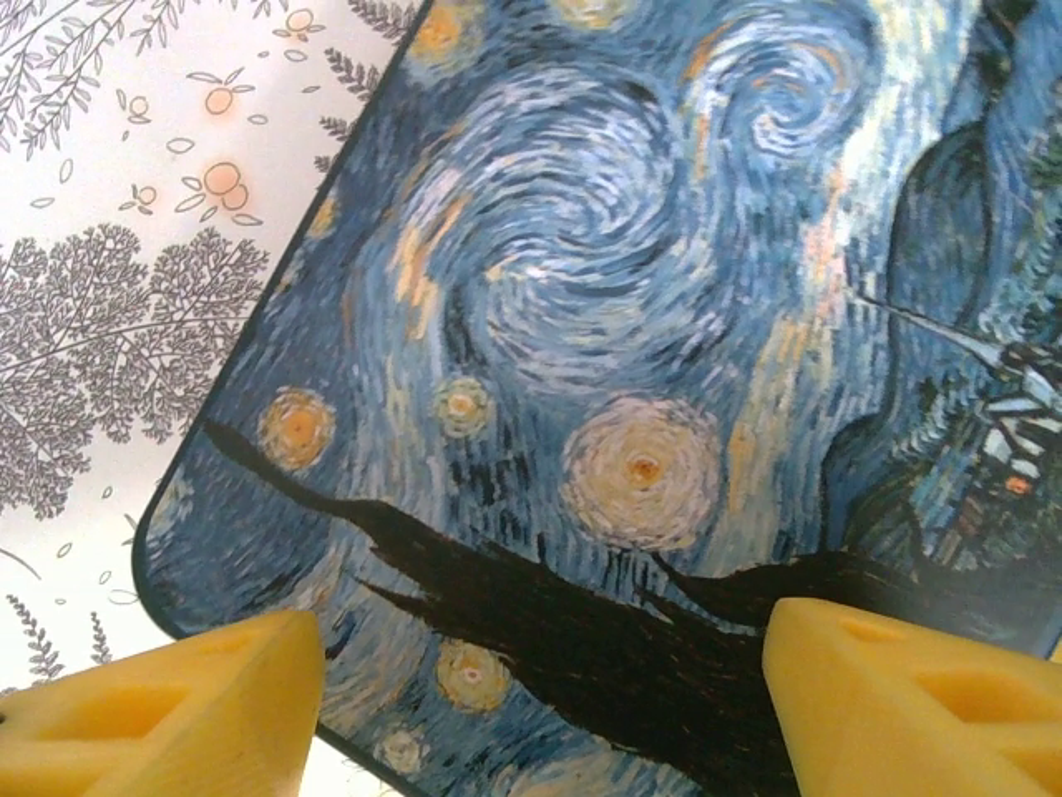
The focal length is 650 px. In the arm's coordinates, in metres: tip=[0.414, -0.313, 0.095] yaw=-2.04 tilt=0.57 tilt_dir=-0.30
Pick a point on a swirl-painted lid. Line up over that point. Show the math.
Swirl-painted lid: pixel (631, 332)
Going straight down, the gripper lands at: (556, 617)
Gap right in the image ~ 0.014 m
Gap up in the image ~ 0.046 m
Image right, in the arm's axes = (cos(yaw), sin(yaw)) = (cos(-2.04), sin(-2.04)) = (-0.452, -0.892)
Image up, in the arm's axes = (-sin(yaw), cos(yaw)) = (0.892, -0.452)
Move = gap right * image right + gap up * image up = 0.014 * (-0.452, -0.892) + 0.046 * (0.892, -0.452) = (0.035, -0.033) m
Goal = tip + move = (0.414, -0.313) + (0.035, -0.033) = (0.449, -0.346) m
Length of the move = sqrt(0.035**2 + (-0.033)**2) = 0.048 m
Lined up to begin with (within 0.02 m)? 0.048 >= 0.02, so no
